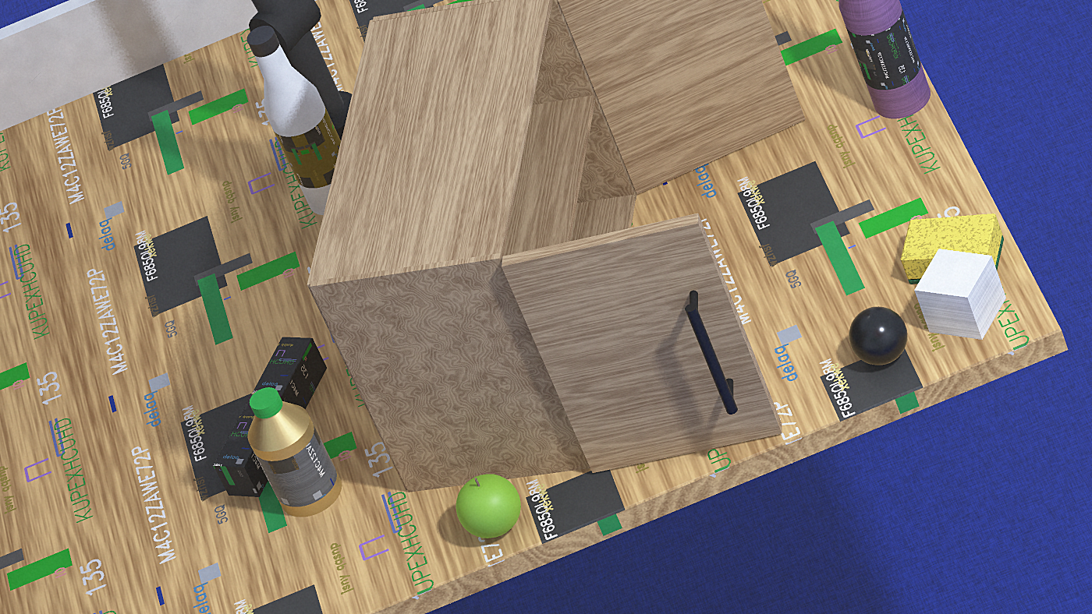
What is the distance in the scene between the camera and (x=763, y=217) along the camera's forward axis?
14.942ft

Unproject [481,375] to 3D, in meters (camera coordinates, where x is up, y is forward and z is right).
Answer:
(-0.065, 4.293, -0.062)

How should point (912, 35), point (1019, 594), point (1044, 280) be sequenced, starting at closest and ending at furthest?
point (1019, 594) < point (1044, 280) < point (912, 35)

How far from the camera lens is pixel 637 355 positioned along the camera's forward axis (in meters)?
4.246

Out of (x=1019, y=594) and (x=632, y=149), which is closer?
(x=632, y=149)

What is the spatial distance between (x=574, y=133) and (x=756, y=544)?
0.933 m

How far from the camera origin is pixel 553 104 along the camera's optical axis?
4.554 m

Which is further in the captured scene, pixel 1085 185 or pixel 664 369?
pixel 1085 185

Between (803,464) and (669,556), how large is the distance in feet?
0.652

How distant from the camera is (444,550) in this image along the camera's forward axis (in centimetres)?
434.5

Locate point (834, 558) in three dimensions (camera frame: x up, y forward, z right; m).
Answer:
(-0.294, 5.236, 0.337)

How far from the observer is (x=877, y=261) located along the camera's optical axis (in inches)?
175.23

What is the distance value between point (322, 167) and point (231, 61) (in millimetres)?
345

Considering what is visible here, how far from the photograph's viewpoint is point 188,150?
4.939 m

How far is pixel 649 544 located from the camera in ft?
17.555

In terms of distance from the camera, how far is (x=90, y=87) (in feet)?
16.631

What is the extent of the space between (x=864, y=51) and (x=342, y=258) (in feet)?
2.066
